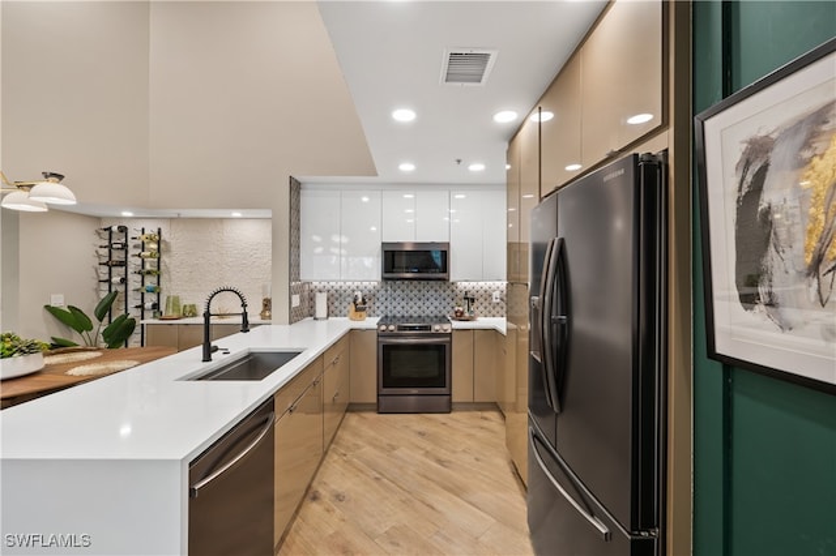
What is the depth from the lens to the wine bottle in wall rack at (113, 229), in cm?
448.4
